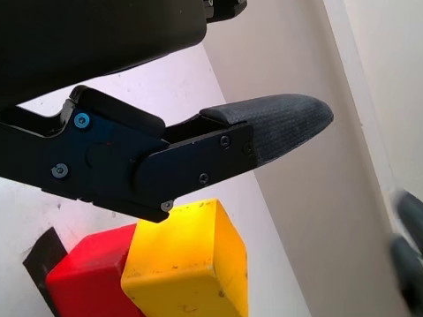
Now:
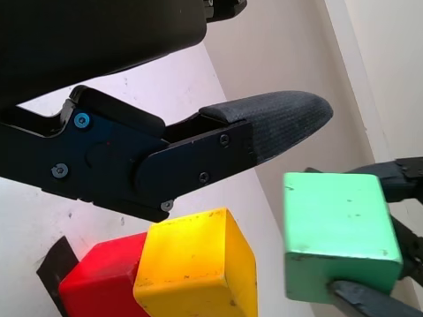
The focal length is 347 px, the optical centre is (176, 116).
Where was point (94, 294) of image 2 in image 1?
[82, 286]
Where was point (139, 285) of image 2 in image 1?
[127, 276]
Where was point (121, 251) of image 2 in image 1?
[110, 243]
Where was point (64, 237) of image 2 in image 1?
[52, 229]
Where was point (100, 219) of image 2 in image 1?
[90, 211]
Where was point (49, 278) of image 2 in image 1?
[36, 269]
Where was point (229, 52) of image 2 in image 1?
[227, 52]
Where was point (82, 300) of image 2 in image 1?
[69, 292]
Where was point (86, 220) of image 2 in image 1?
[76, 211]
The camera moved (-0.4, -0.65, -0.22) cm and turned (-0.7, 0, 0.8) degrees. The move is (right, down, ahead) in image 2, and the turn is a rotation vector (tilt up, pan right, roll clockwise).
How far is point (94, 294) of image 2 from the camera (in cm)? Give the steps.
Same point in image 1: (82, 286)
Lens distortion: small
Corrected for the turn = (82, 286) rotated by (0.7, 0, -0.8) degrees = (85, 282)
Parallax in y = 282 − 294 = -12 px
Pixels from centre = 282 − 116 = 166 px
Depth = (focal length × move down − pixels from centre × move ahead) ÷ parallax = (347 × (-0.65) − 166 × (-0.22)) ÷ (-12) = (-225.55 − (-36.52)) ÷ (-12) = -189.03 ÷ (-12) = 15.8 cm
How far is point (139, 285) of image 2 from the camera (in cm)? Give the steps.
Same point in image 1: (127, 276)
Lens distortion: small
Corrected for the turn = (127, 276) rotated by (0.7, 0, -0.8) degrees = (129, 272)
Parallax in y = 272 − 285 = -13 px
Pixels from centre = 272 − 116 = 156 px
Depth = (focal length × move down − pixels from centre × move ahead) ÷ parallax = (347 × (-0.65) − 156 × (-0.22)) ÷ (-13) = (-225.55 − (-34.32)) ÷ (-13) = -191.23 ÷ (-13) = 14.7 cm
